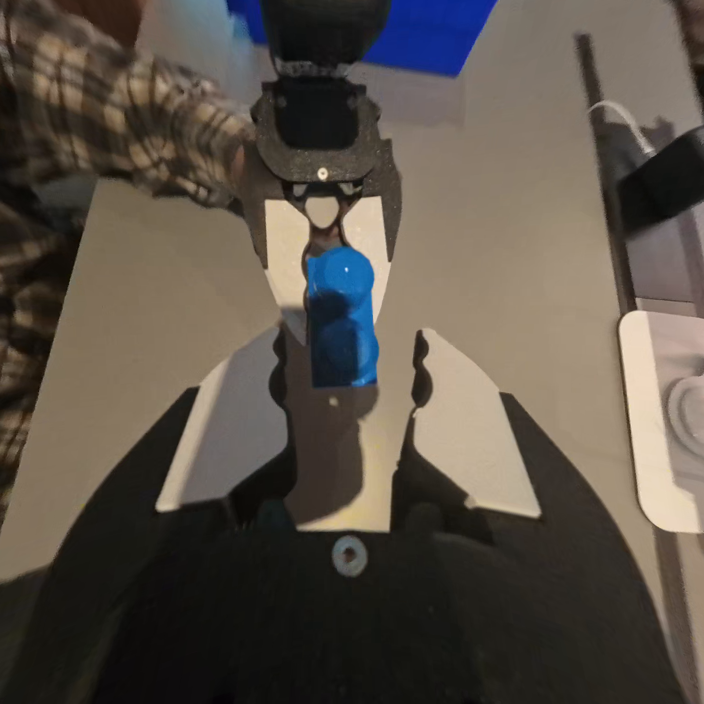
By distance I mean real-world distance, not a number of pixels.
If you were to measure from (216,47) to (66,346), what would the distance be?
0.39 meters

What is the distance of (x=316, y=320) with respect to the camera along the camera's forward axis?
5.32 inches

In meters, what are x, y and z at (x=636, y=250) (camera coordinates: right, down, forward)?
(0.345, -0.122, 0.358)

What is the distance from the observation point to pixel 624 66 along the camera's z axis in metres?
0.43

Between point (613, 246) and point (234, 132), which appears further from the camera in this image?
point (613, 246)

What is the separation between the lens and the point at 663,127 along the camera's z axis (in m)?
0.41

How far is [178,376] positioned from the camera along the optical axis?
273 mm

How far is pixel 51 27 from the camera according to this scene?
229 mm

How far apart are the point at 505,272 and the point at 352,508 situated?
0.972 feet

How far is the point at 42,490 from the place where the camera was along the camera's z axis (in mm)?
243

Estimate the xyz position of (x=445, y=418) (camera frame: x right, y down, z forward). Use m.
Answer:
(0.026, 0.018, 0.081)

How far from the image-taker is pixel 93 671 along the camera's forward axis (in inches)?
1.48

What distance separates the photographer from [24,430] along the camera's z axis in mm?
293

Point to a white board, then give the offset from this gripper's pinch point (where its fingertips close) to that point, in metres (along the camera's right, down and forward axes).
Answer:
(647,419), offset (0.309, 0.080, 0.165)

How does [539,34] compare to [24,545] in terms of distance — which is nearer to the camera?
[24,545]

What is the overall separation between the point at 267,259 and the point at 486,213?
0.29 m

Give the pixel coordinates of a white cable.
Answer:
(630, 120)

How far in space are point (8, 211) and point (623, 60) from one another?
0.79 meters

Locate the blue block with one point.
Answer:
(343, 323)

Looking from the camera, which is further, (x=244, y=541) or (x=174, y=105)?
(x=174, y=105)
